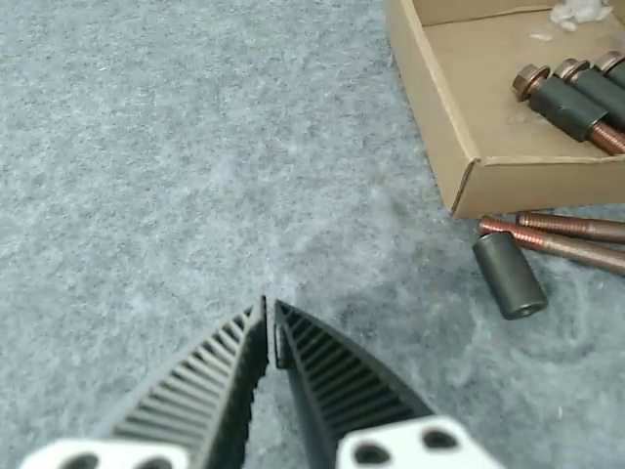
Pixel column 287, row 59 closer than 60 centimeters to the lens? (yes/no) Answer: Yes.
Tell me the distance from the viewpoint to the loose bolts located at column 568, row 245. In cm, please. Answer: 17.8 centimeters.
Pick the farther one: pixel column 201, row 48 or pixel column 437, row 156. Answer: Pixel column 201, row 48.
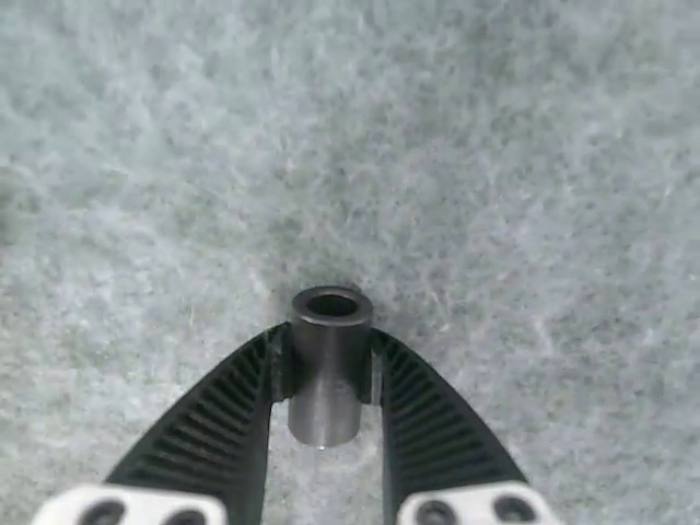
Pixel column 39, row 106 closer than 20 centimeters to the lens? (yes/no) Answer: Yes.
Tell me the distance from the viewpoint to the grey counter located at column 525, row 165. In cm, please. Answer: 11.1 centimeters.
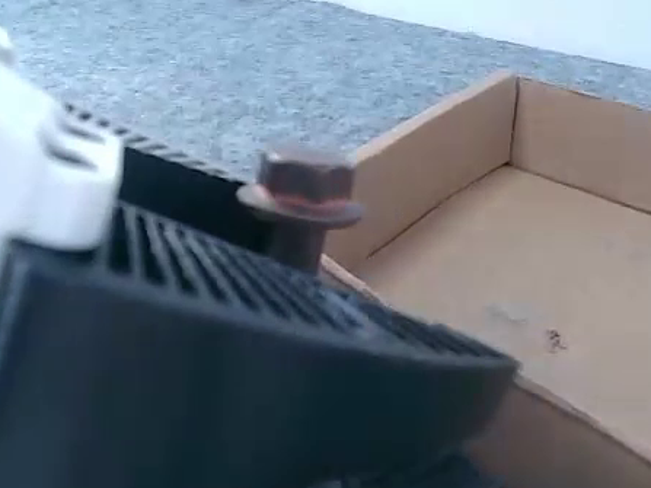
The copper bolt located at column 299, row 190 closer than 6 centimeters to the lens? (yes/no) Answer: No.
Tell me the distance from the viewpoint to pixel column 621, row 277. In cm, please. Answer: 26.2 centimeters.
